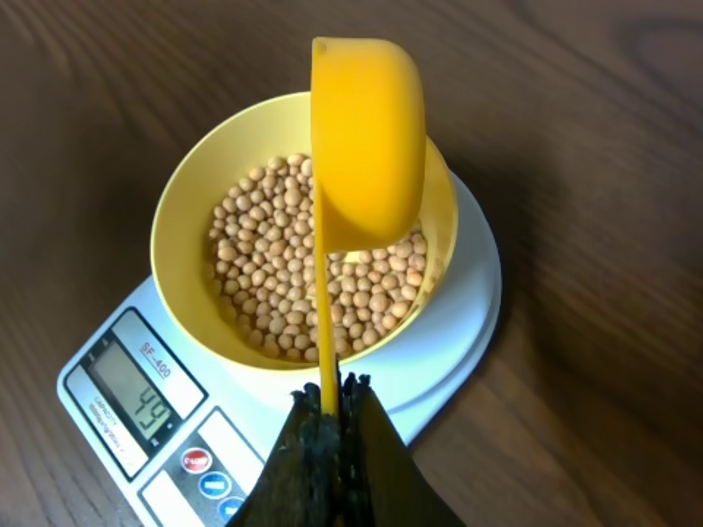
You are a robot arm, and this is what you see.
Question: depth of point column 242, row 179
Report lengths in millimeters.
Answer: 217 millimeters

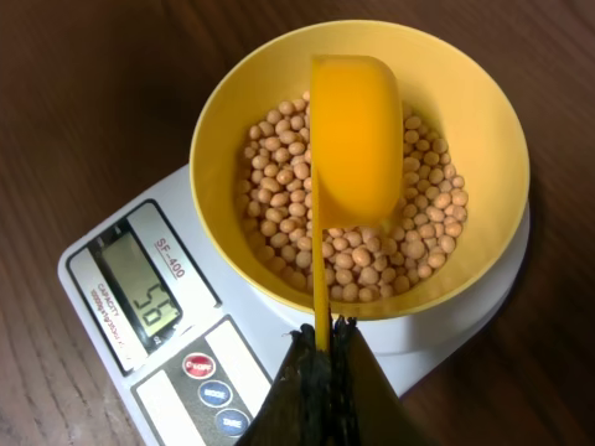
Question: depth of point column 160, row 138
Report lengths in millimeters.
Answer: 245 millimeters

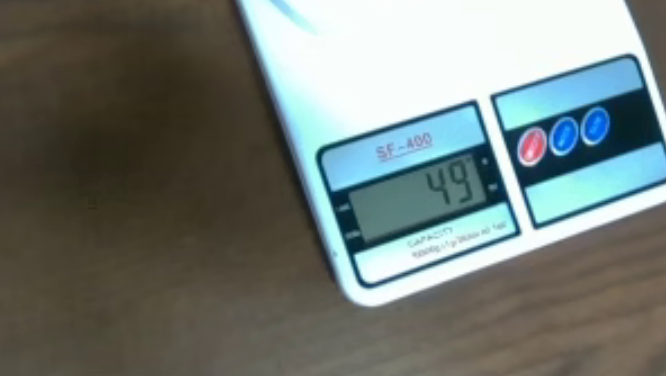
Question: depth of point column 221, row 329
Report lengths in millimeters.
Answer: 274 millimeters

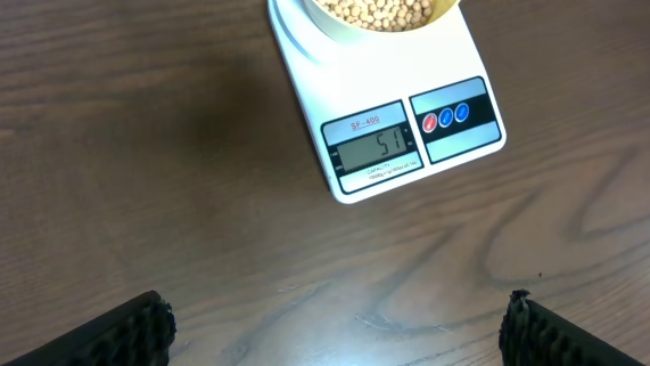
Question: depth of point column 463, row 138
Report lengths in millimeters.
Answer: 287 millimeters

